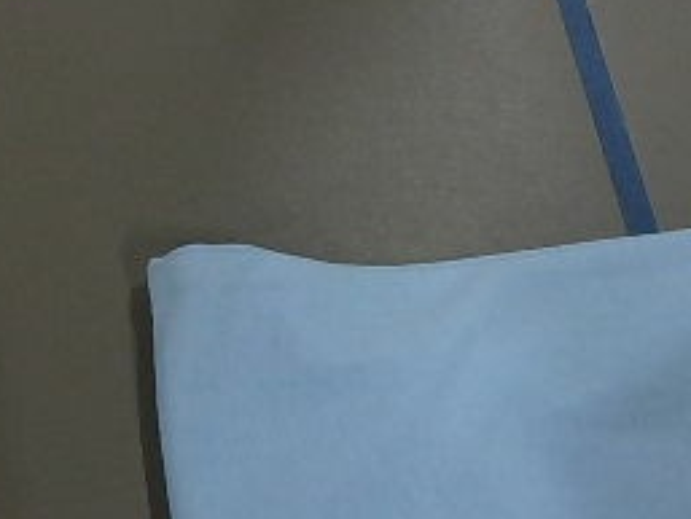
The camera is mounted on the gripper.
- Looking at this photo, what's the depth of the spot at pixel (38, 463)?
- 308 mm
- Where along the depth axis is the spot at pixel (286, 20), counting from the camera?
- 372 mm
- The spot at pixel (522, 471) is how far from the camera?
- 334 mm
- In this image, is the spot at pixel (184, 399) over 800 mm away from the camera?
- No
